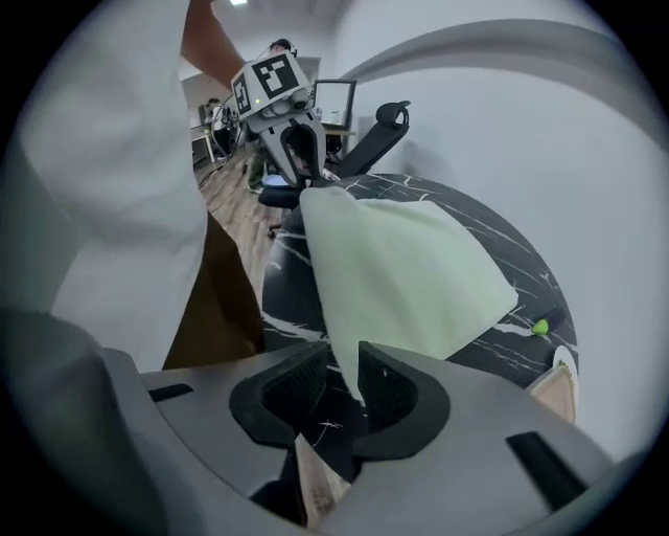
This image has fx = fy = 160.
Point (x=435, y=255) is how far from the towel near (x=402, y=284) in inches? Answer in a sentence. I'd say 3.7 inches.
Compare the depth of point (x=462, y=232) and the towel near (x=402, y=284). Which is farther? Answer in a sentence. The farther one is point (x=462, y=232).
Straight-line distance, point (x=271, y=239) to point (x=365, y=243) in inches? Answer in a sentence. It comes to 47.5 inches.
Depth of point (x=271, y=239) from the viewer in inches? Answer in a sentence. I'd say 49.1 inches.
